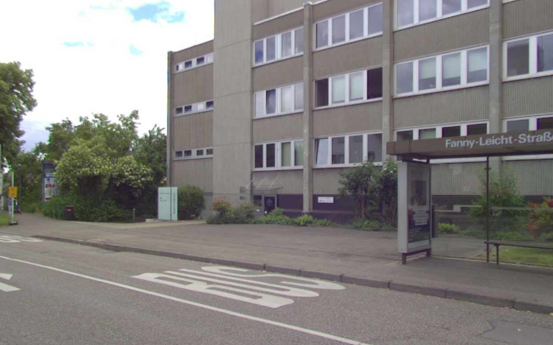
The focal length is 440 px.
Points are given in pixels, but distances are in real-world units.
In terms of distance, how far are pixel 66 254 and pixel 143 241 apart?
9.26ft

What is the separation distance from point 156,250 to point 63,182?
17651 mm

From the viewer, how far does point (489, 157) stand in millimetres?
9487

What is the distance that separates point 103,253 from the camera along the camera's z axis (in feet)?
47.7

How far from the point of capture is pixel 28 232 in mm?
23676

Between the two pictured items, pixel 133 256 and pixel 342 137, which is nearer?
pixel 133 256

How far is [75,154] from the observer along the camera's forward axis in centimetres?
2848

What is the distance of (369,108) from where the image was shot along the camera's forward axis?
75.5 ft

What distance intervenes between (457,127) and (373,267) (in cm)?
1277

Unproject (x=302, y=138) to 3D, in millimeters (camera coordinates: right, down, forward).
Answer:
(1509, -1868, 25458)

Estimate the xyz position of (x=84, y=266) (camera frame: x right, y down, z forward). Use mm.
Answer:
(-5026, 2389, 11454)

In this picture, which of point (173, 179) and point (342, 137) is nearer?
point (342, 137)

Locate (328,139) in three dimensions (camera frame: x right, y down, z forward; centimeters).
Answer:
(286, -176, 2450)

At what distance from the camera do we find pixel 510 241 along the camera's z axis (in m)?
16.0

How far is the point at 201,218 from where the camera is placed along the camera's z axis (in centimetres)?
2563

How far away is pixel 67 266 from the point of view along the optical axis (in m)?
11.4

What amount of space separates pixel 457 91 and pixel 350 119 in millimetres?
5482

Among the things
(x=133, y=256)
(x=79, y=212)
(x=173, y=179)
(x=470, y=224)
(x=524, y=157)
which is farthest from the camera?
(x=173, y=179)

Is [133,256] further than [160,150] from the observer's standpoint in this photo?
No

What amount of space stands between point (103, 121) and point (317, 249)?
27637 millimetres

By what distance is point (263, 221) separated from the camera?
1012 inches

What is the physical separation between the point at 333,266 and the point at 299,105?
65.0 feet

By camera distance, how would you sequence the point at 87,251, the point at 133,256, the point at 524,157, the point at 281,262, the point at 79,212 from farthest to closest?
the point at 79,212 → the point at 87,251 → the point at 133,256 → the point at 281,262 → the point at 524,157
